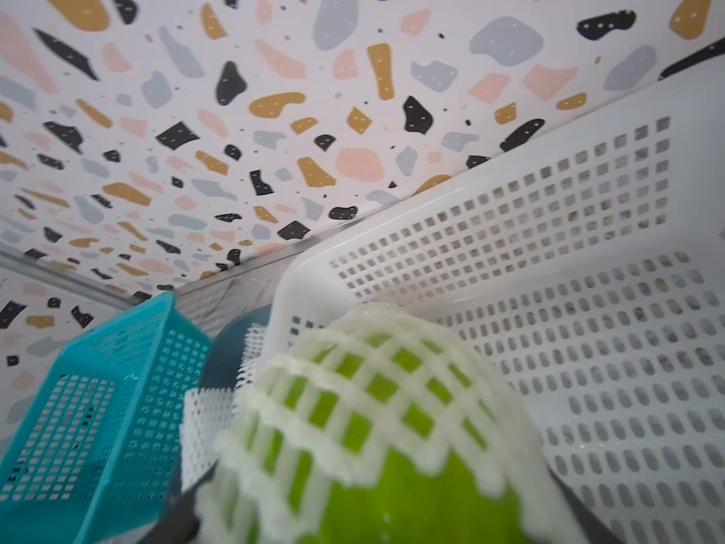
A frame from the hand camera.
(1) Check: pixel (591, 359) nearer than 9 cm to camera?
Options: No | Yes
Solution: No
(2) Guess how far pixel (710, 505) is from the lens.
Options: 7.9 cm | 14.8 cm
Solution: 14.8 cm
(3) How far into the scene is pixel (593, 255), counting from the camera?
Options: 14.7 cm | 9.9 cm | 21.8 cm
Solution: 21.8 cm
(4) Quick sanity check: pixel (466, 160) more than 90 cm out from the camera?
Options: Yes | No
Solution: No
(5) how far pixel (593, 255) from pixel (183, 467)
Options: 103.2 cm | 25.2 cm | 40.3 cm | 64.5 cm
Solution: 40.3 cm
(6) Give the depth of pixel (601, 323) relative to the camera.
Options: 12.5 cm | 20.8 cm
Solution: 20.8 cm
